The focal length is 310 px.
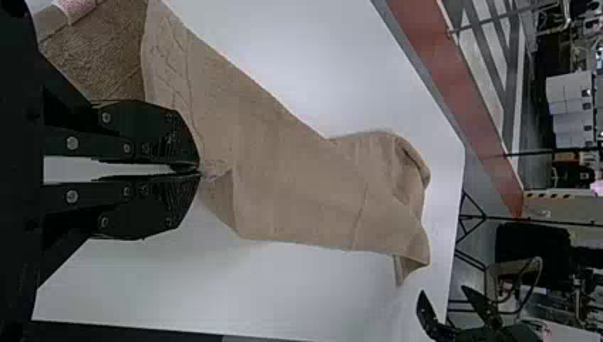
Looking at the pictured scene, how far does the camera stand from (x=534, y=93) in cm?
728.9

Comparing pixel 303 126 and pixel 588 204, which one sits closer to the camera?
pixel 303 126

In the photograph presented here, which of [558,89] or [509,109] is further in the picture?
[558,89]

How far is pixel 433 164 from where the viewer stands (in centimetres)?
79.5

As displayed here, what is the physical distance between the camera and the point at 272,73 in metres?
0.41

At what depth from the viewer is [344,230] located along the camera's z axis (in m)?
0.49

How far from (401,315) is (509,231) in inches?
185.24

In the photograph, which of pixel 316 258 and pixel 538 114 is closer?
pixel 316 258

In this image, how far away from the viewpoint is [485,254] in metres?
4.14

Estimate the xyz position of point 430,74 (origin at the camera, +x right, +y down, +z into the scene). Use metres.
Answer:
(1.209, -0.892, 2.884)

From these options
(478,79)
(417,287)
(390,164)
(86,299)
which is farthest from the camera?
(478,79)

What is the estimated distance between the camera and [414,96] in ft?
2.37

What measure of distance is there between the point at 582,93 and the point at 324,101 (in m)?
9.05

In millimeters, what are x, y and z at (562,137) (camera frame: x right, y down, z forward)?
(6637, -820, 7755)

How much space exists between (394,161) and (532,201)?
687.5cm

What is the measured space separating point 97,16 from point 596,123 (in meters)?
10.07

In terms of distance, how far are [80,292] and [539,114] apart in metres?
9.78

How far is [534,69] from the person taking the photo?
7.36 metres

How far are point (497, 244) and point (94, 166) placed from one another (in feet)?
17.32

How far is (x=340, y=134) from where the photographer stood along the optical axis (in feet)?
1.69

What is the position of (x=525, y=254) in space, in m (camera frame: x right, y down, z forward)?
(3.074, 1.161, 4.188)

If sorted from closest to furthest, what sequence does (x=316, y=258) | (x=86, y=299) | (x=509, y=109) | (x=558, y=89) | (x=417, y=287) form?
(x=86, y=299) → (x=316, y=258) → (x=417, y=287) → (x=509, y=109) → (x=558, y=89)

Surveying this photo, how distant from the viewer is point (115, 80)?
0.26 metres
